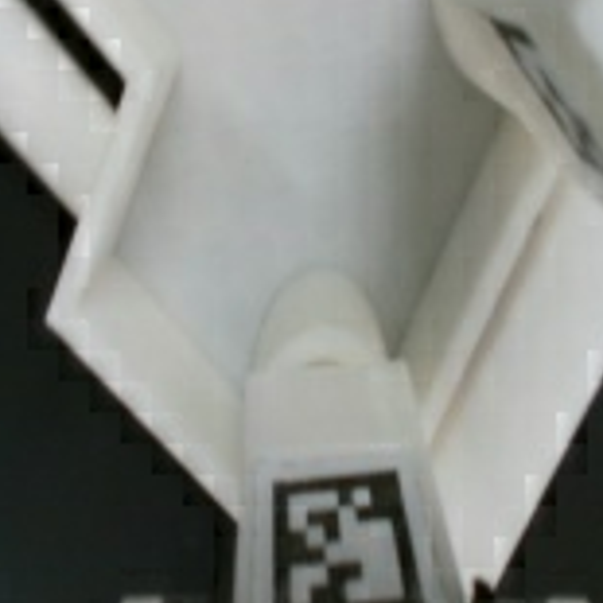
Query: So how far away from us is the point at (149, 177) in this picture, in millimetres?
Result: 145 mm
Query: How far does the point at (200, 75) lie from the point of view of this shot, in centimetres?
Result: 14 cm
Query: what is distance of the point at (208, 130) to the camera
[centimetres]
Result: 14 cm
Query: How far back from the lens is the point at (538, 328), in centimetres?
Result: 12 cm
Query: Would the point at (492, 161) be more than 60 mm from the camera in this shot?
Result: Yes
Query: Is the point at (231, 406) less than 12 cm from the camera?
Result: No
